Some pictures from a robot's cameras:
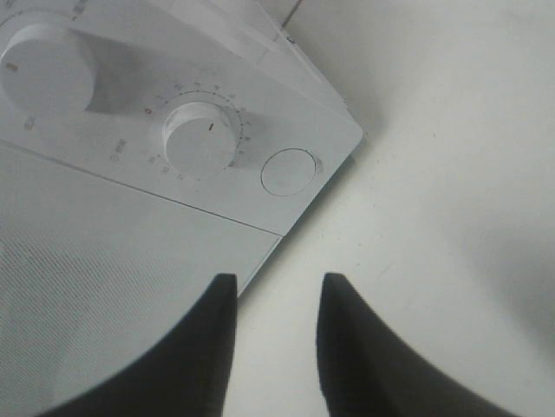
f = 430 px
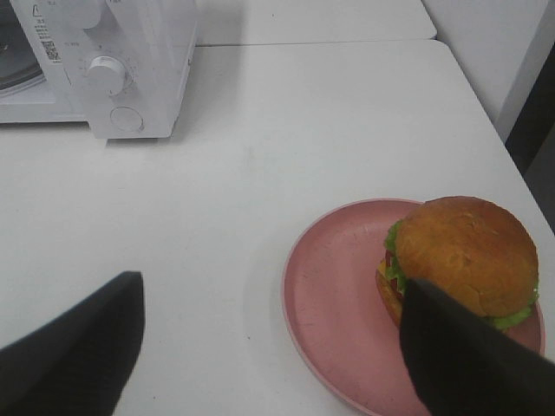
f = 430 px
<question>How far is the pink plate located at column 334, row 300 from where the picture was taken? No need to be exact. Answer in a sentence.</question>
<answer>It's roughly 0.38 metres from the lens.</answer>
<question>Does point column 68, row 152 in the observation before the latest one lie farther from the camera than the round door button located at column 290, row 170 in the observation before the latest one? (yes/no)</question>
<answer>No.</answer>
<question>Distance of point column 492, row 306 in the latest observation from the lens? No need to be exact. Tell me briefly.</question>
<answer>Looks like 0.29 metres.</answer>
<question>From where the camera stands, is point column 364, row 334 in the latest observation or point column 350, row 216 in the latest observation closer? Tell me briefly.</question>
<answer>Should be point column 364, row 334 in the latest observation.</answer>
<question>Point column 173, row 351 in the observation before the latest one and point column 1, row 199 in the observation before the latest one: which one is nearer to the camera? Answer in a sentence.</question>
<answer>The nearer one is point column 173, row 351 in the observation before the latest one.</answer>
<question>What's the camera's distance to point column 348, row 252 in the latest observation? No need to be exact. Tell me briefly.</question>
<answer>Depth: 0.41 metres.</answer>
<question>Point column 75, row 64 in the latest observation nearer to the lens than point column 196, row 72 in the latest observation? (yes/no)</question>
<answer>Yes.</answer>
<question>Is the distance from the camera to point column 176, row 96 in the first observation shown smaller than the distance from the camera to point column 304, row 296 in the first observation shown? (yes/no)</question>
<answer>Yes.</answer>
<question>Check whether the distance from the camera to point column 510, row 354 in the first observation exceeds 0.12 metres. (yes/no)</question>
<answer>Yes.</answer>
